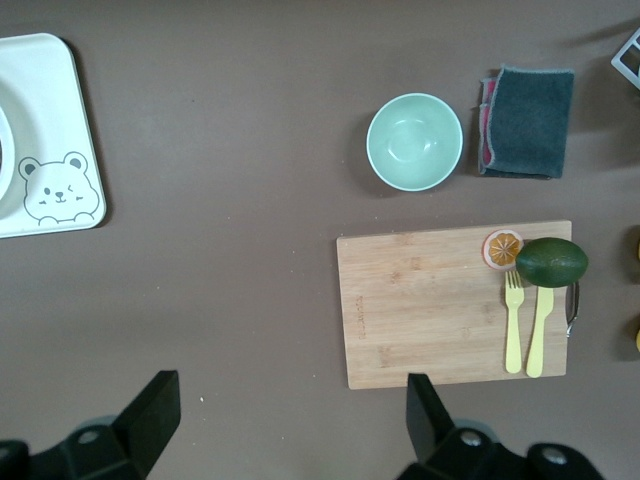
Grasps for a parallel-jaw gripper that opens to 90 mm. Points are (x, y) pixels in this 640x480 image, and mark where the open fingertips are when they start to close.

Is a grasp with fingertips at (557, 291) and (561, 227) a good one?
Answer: Yes

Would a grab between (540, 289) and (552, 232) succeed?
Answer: Yes

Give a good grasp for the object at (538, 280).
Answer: [[548, 290], [549, 229]]

